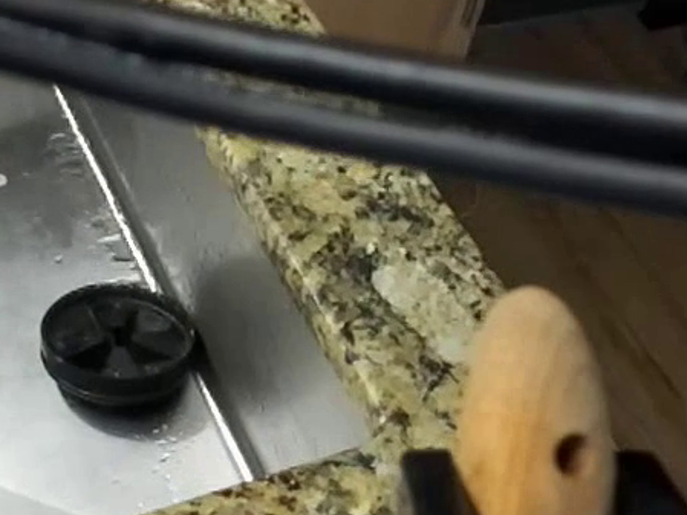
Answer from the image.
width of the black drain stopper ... 3.3 in
